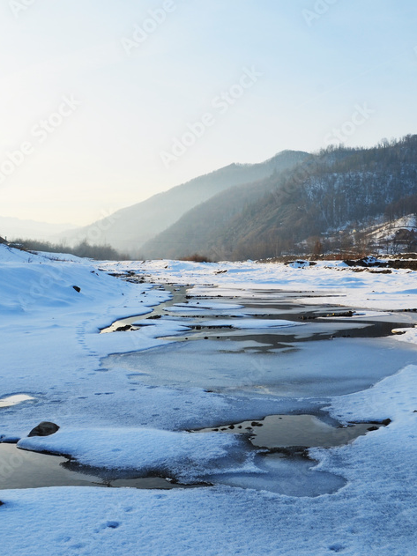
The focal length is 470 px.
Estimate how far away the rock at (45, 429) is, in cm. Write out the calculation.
Edge pixels: (27, 436), (59, 427)
Physical size ≈ 33.1 cm
Apparent size = √((59 - 27)² + (436 - 427)²) = 33 px
Depth = focal length · physical size / apparent size = 470 · 33.1 / 33 = 471.4 cm
